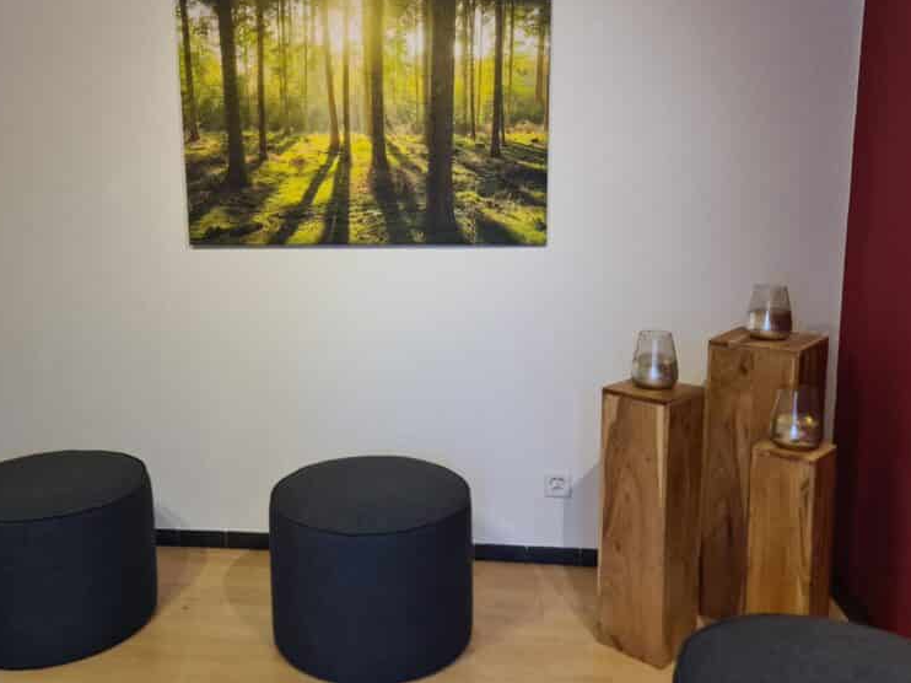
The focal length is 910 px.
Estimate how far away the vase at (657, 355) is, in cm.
257.7
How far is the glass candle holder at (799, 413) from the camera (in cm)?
244.2
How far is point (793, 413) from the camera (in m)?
2.379
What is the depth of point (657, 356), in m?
2.513
